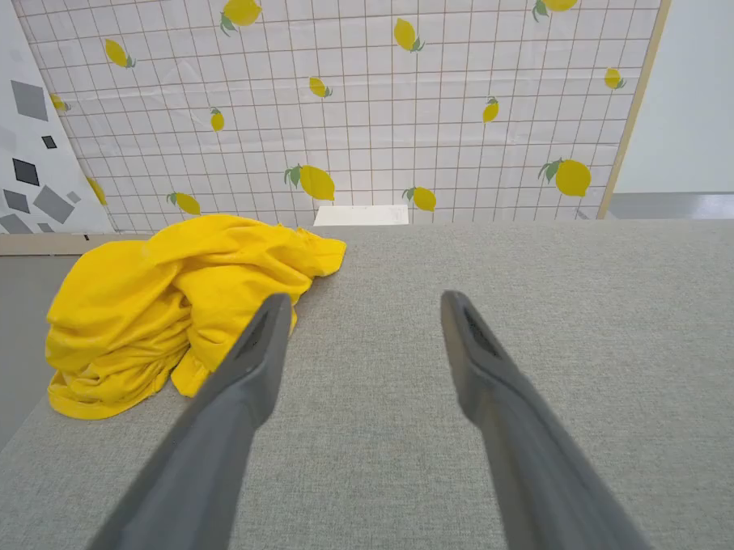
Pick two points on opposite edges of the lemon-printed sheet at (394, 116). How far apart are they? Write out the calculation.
Physical size ≈ 125.1 cm
Opposite edges: (61, 116), (628, 116)
Apparent size = 628 - 61 = 567 px
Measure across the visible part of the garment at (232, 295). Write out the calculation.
Physical size ≈ 23.2 cm
Opposite edges: (46, 349), (340, 265)
Apparent size = √((340 - 46)² + (349 - 265)²) = 306 px
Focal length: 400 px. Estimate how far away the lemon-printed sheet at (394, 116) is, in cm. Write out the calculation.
Distance from the camera = focal length × physical size / apparent size = 400 × 125.1 / 567 = 88.3 cm
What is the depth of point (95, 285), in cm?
25.6
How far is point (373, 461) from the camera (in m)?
0.221
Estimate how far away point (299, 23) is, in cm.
75.6
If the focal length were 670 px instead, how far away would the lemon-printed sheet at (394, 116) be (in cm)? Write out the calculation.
Distance from the camera = focal length × physical size / apparent size = 670 × 125.1 / 567 = 147.8 cm
